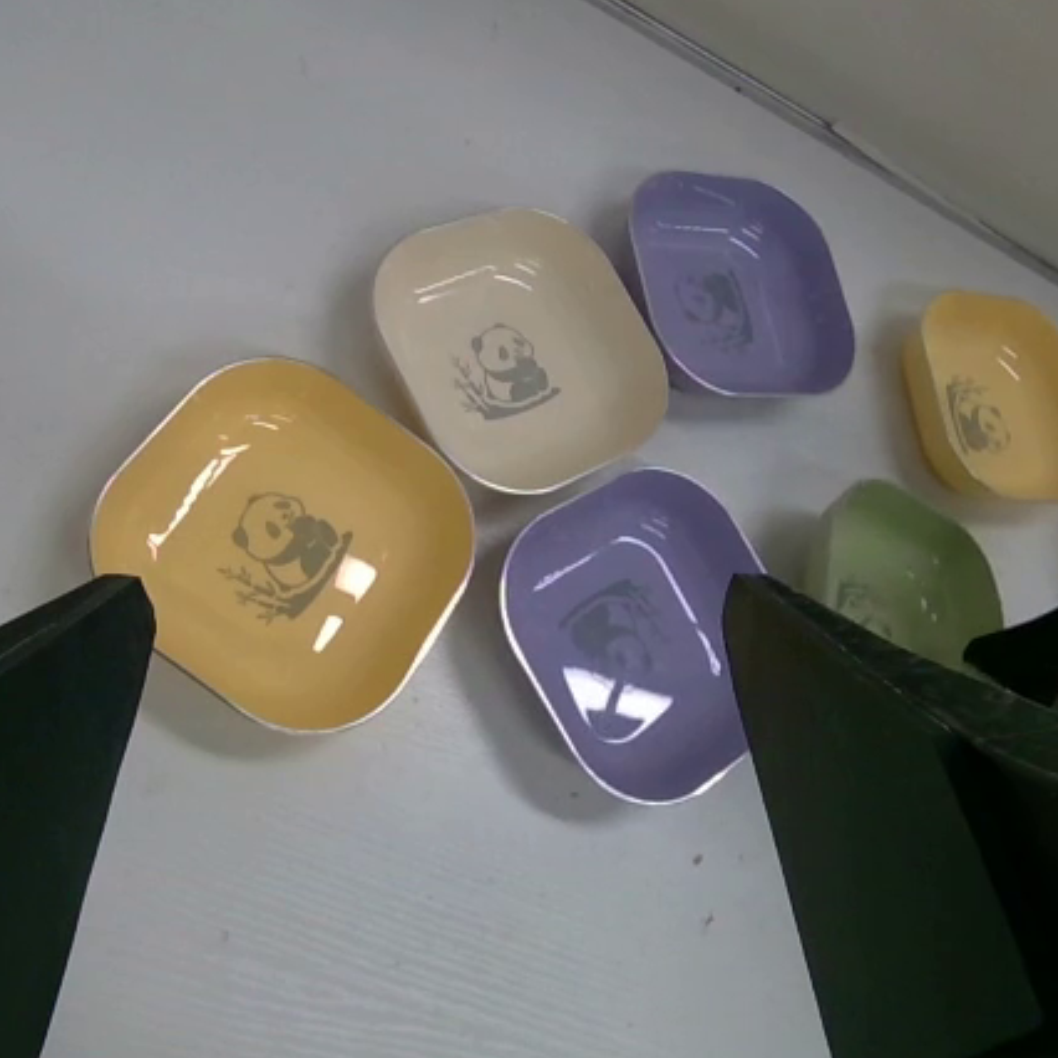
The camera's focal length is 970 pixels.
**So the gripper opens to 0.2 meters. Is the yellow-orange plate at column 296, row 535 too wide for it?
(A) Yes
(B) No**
(B)

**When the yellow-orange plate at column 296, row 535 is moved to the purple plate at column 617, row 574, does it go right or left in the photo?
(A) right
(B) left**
(A)

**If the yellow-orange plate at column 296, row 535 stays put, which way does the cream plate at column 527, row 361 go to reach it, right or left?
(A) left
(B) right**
(A)

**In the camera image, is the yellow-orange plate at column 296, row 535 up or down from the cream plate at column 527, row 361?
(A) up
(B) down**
(B)

